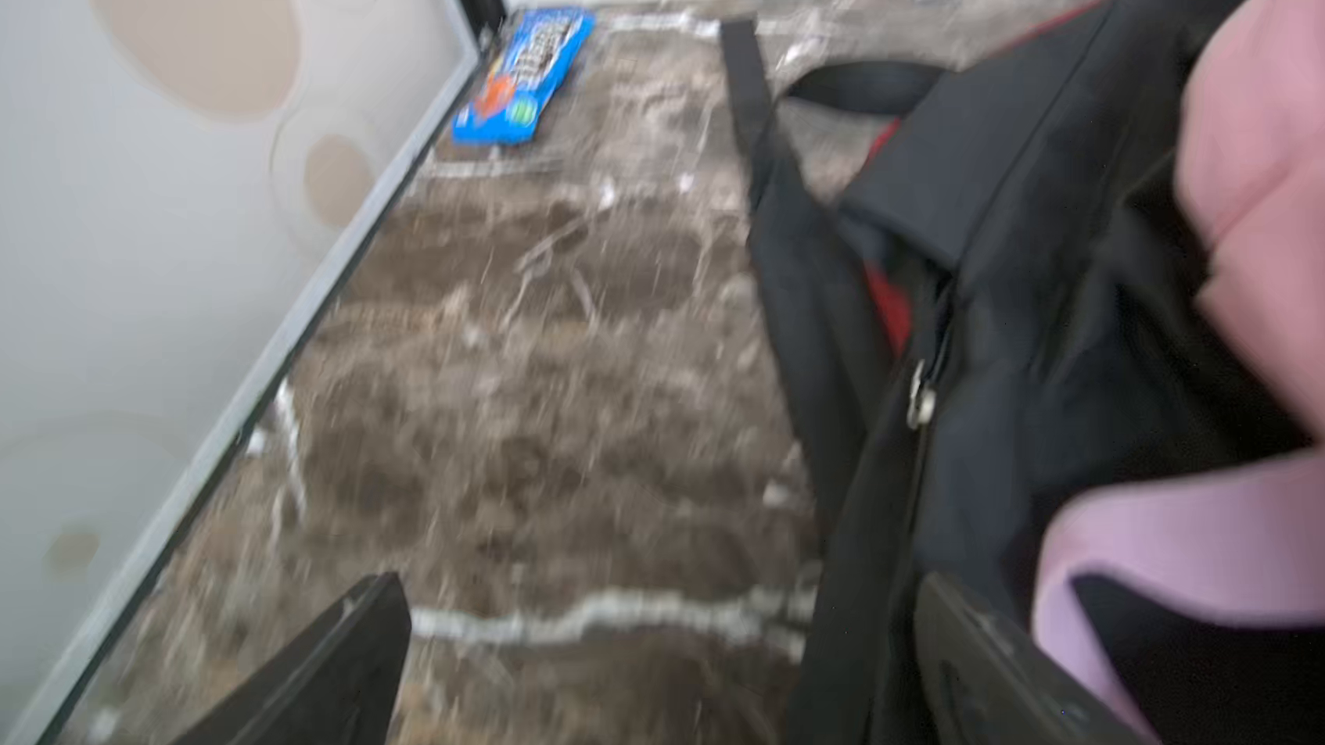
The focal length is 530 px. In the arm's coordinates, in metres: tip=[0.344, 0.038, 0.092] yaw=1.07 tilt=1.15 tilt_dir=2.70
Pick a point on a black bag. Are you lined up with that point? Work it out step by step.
Black bag: pixel (1066, 382)
Spot straight below the gripper: (696, 659)
Error right in the picture ≈ 0.106 m
Error up in the picture ≈ 0.051 m
Picture right, in the arm's axes = (cos(yaw), sin(yaw)) = (cos(1.07), sin(1.07)) = (0.480, 0.877)
Picture up, in the arm's axes = (-sin(yaw), cos(yaw)) = (-0.877, 0.480)
Move = error right · picture right + error up · picture up = 0.106 · (0.480, 0.877) + 0.051 · (-0.877, 0.480) = (0.006, 0.117) m
Target = tip + move = (0.344, 0.038) + (0.006, 0.117) = (0.350, 0.155) m
Distance to move = √(0.006² + 0.117²) = 0.117 m
Lined up (within 0.02 m)? 0.117 ≥ 0.02, so no
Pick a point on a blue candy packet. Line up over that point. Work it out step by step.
Blue candy packet: pixel (498, 118)
Spot straight below the gripper: (696, 659)
Error right in the picture ≈ -0.110 m
Error up in the picture ≈ 0.267 m
Picture right, in the arm's axes = (cos(yaw), sin(yaw)) = (cos(1.07), sin(1.07)) = (0.480, 0.877)
Picture up, in the arm's axes = (-sin(yaw), cos(yaw)) = (-0.877, 0.480)
Move = error right · picture right + error up · picture up = -0.110 · (0.480, 0.877) + 0.267 · (-0.877, 0.480) = (-0.287, 0.032) m
Target = tip + move = (0.344, 0.038) + (-0.287, 0.032) = (0.057, 0.070) m
Distance to move = √((-0.287)² + 0.032²) = 0.289 m
Lined up before moving (within 0.02 m)? 0.289 ≥ 0.02, so no
